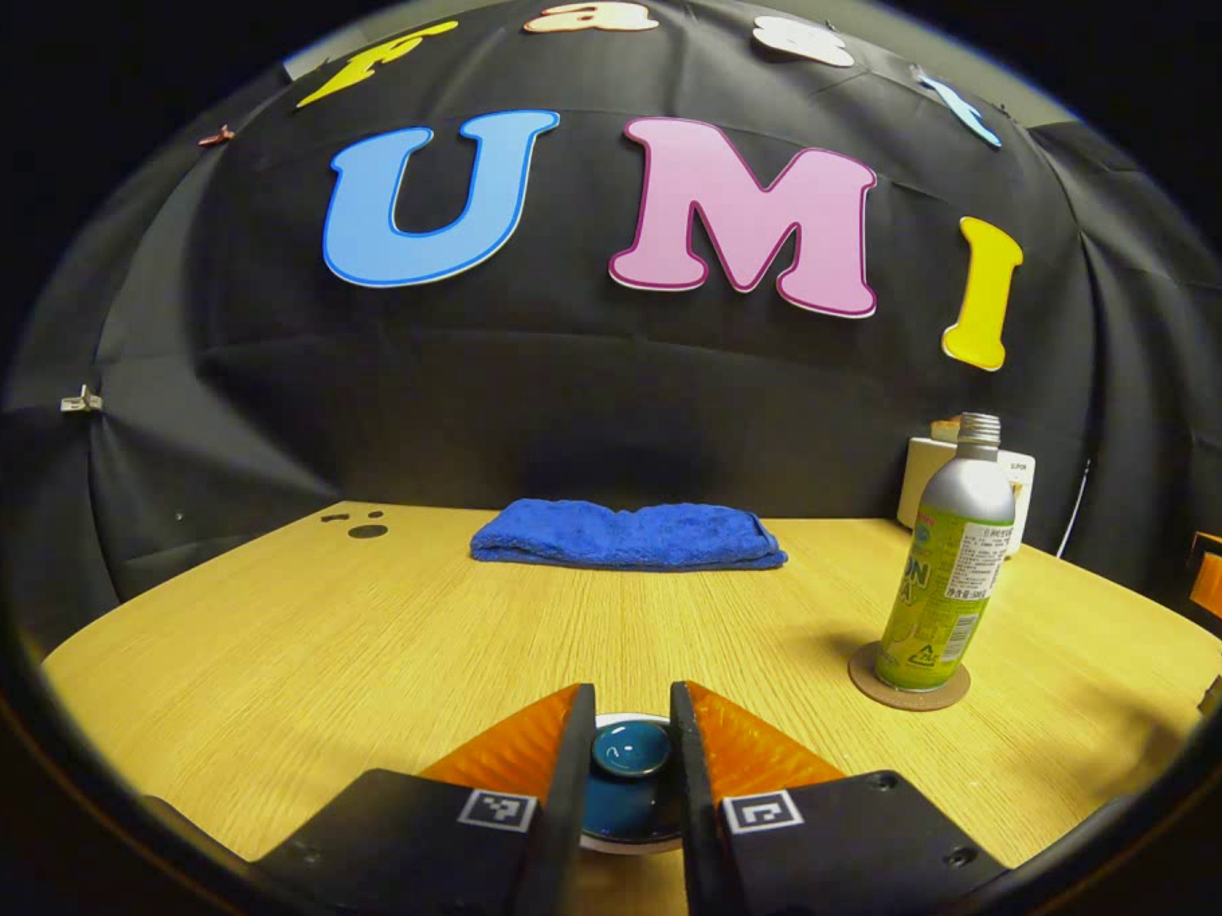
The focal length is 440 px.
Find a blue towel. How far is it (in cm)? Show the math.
Location: (544, 532)
Edge pixels: (480, 531), (776, 540)
Size in the image = sqrt((776 - 480)**2 + (540 - 531)**2) = 296 px
Physical size ~ 33.1 cm
Distance = focal length * physical size / size in the image = 440 * 33.1 / 296 = 49.2 cm
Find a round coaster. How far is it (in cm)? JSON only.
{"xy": [901, 700], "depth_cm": 20.0}
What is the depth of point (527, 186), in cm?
42.5
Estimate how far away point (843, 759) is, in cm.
16.1
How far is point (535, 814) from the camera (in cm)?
5.7
